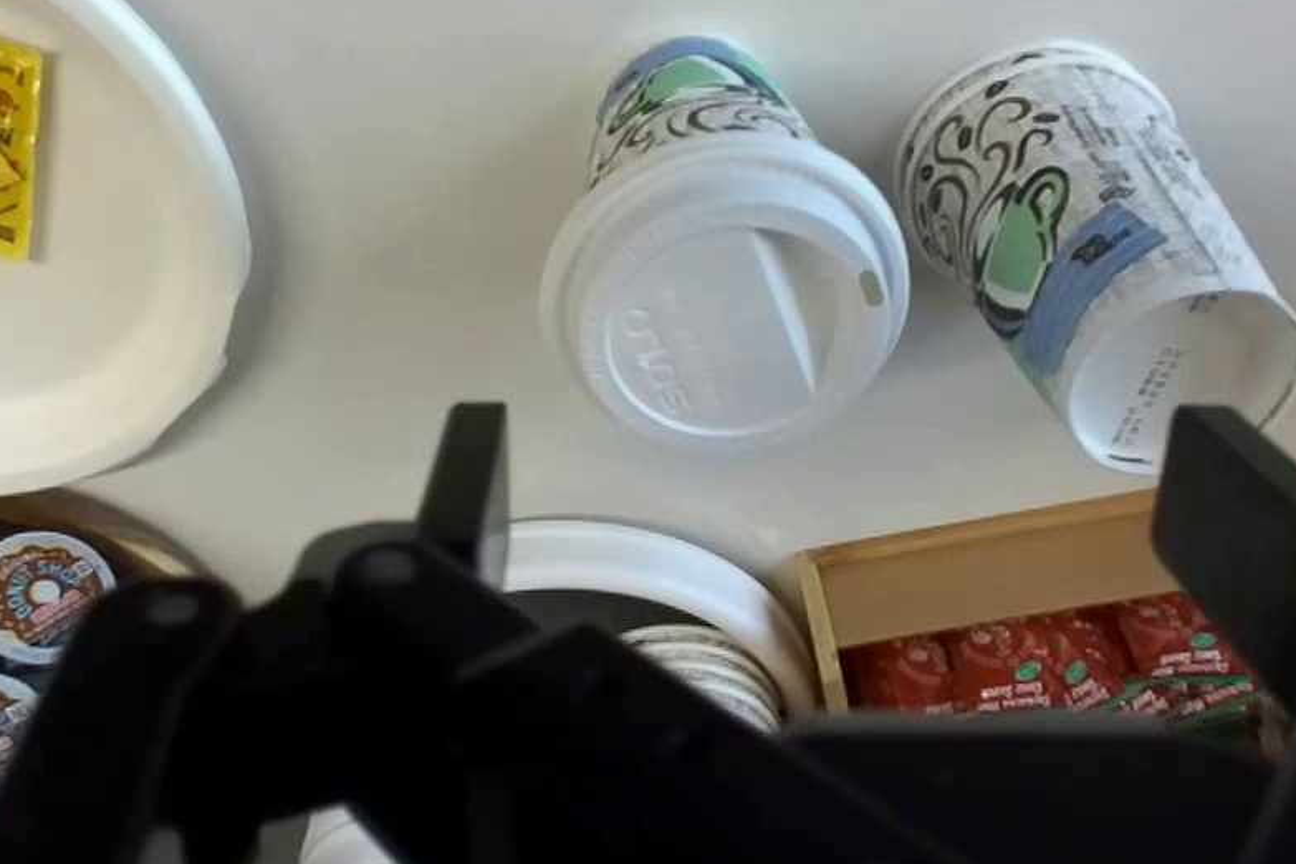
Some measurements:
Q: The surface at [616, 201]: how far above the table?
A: 117 mm.
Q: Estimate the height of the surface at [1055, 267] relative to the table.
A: 95 mm.
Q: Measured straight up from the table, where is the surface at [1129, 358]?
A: 118 mm.
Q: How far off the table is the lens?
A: 362 mm.
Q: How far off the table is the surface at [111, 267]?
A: 0 mm.
